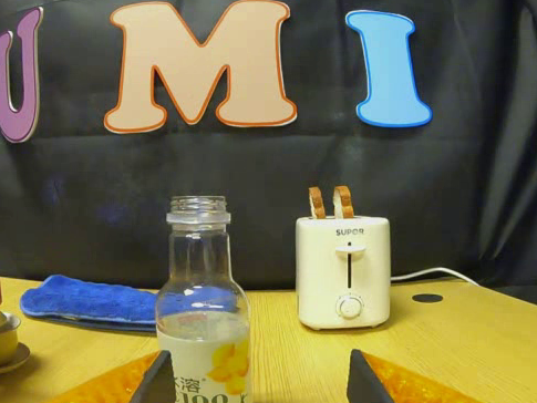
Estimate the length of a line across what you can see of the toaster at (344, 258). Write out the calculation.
True span ≈ 14.7 cm
Opposite edges: (296, 258), (391, 258)
Span in the image = 391 - 296 = 95 px
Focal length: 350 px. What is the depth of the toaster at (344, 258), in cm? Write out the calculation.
Distance = focal length · true span / span in the image = 350 · 14.7 / 95 = 54.2 cm
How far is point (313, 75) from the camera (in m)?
0.737
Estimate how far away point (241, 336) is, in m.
0.234
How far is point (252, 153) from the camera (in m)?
0.744
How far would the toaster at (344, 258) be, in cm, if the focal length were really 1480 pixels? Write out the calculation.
Distance = focal length · true span / span in the image = 1480 · 14.7 / 95 = 229.0 cm
